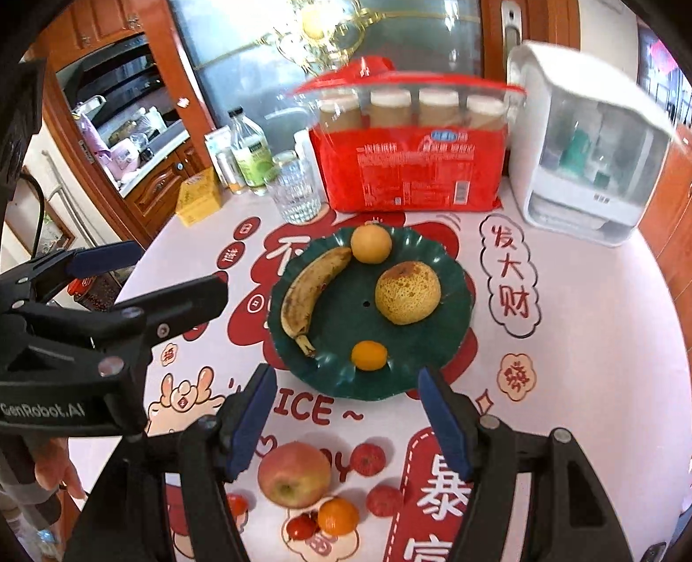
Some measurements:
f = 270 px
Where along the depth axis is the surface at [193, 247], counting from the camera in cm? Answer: 46.9 cm.
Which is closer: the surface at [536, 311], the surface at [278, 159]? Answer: The surface at [536, 311].
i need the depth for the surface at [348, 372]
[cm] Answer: 26.4 cm.
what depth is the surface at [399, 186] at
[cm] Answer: 36.9 cm.
